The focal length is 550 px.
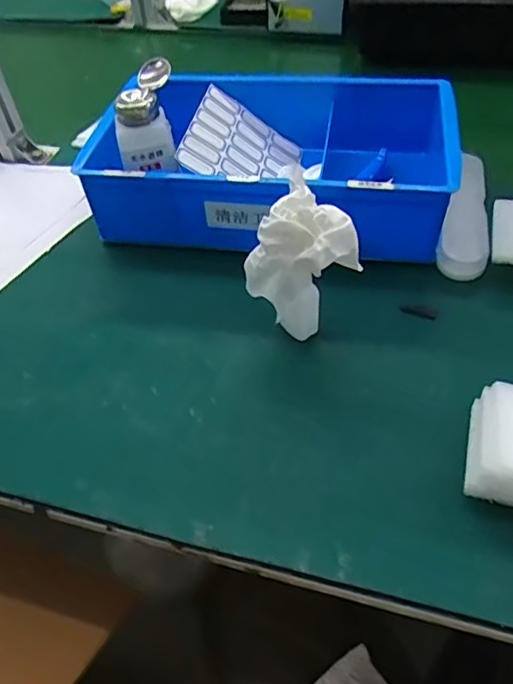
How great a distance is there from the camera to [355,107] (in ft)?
1.862

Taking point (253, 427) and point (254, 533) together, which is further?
point (253, 427)

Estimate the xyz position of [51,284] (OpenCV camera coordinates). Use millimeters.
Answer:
(-195, -55, 522)

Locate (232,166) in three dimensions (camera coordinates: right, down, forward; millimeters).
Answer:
(-24, -175, 544)

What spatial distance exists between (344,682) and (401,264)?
1.220 feet

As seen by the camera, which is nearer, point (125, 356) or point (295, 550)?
point (295, 550)

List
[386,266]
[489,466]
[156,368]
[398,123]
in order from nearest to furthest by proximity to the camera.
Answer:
[489,466], [156,368], [386,266], [398,123]

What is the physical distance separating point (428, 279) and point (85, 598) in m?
0.437

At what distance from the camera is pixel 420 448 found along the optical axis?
1.321 feet

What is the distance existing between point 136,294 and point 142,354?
74 millimetres

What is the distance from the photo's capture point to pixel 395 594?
13.31 inches

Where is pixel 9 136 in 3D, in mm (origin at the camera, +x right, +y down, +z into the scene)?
(-291, -242, 643)

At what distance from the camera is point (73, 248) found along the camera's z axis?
552mm

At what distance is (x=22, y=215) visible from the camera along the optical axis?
585 mm

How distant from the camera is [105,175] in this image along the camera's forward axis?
49.2 centimetres

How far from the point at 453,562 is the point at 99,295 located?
0.368 m

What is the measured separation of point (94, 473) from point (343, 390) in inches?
7.84

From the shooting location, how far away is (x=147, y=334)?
0.482m

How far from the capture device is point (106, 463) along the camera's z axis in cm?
40.5

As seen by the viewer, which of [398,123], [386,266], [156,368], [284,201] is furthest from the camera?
[398,123]

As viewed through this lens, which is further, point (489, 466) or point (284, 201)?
point (284, 201)

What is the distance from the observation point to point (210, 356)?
0.465 m

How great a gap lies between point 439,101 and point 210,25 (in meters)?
0.492
